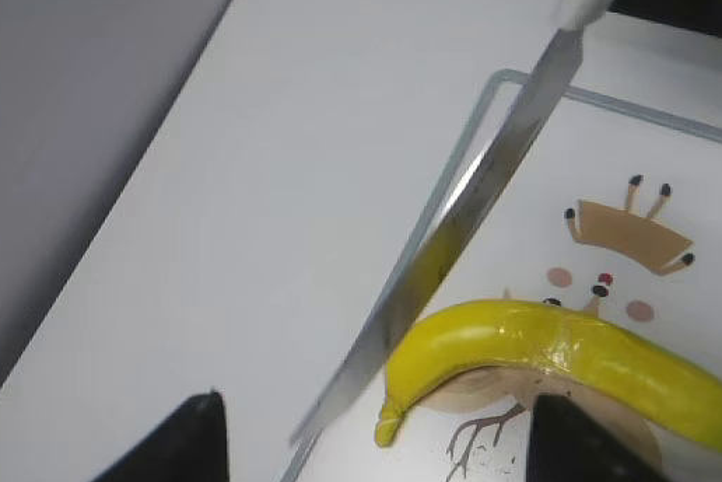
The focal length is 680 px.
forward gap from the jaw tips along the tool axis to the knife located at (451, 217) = 29 cm
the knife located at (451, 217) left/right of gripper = Right
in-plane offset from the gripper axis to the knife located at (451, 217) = Right by 5 cm and down by 4 cm
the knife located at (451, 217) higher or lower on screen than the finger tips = Higher
